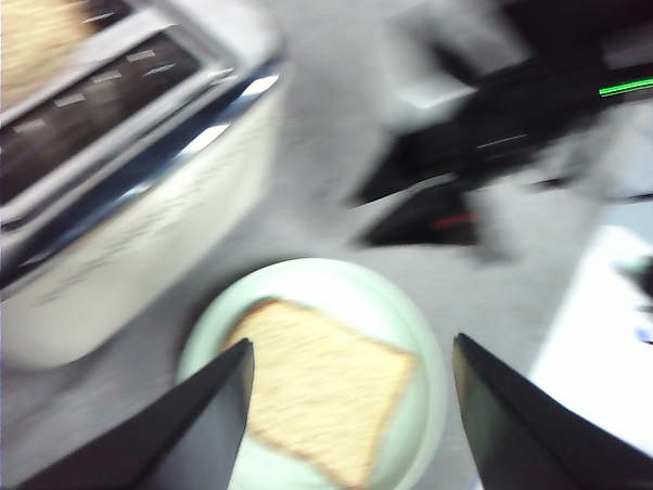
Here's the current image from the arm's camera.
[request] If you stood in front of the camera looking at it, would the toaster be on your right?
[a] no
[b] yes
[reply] [b]
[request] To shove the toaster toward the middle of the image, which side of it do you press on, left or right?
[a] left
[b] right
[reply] [a]
